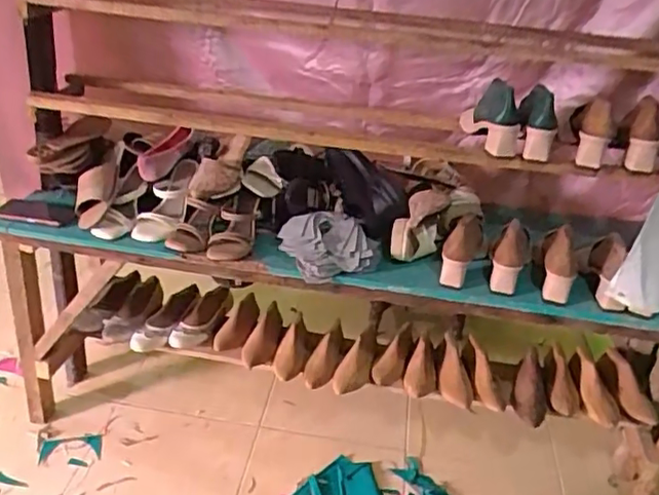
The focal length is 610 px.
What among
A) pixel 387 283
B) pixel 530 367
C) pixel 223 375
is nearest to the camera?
pixel 387 283

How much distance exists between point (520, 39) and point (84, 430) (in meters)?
1.48

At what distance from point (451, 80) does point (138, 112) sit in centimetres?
73.9

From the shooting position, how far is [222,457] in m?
1.59

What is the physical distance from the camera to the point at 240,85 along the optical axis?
154.7cm

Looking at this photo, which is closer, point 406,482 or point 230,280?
point 230,280

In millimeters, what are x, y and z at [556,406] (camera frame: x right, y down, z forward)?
(568, 396, 1518)

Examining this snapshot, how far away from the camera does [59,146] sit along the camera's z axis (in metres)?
1.39

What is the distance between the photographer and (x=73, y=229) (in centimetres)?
132.3

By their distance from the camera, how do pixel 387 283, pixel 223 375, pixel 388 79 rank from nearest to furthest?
pixel 387 283 < pixel 388 79 < pixel 223 375

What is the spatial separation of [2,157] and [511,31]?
124.6 cm

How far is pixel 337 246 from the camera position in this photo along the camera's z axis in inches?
48.50

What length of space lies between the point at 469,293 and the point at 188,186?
673 millimetres

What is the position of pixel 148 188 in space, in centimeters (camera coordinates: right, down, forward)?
(-40.7, -13.3, 136.5)

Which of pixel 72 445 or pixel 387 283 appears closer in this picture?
pixel 387 283

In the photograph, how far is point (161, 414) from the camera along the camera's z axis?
1699 mm

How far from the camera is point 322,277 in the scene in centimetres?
121.3

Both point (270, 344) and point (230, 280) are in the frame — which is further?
point (270, 344)

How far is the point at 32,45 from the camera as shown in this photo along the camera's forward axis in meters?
1.37

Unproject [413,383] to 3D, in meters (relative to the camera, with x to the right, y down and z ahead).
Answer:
(0.216, 0.352, 1.572)

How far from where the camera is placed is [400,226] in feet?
4.24

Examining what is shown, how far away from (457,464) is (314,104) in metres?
1.04

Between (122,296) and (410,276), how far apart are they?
79.9 cm
